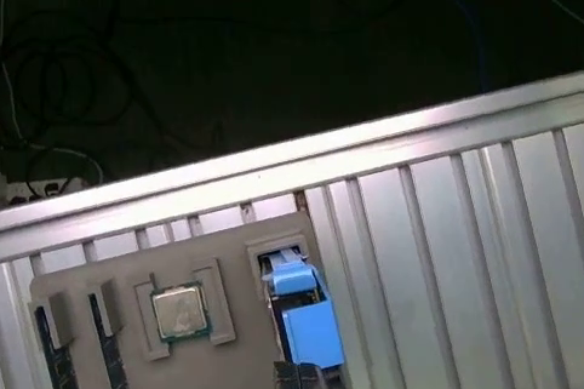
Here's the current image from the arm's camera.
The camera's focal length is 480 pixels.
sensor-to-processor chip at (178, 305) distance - 13 inches.
